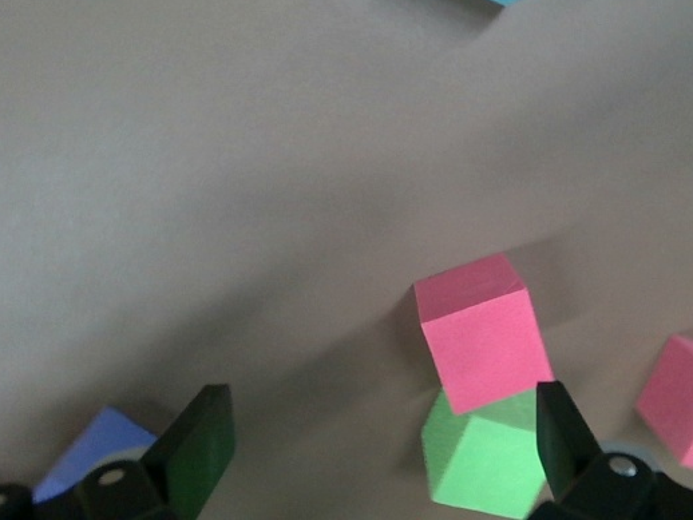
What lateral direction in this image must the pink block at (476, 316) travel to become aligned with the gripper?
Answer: Left.
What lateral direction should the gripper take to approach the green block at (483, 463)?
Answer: Right.
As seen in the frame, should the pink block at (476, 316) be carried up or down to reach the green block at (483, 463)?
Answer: Down.
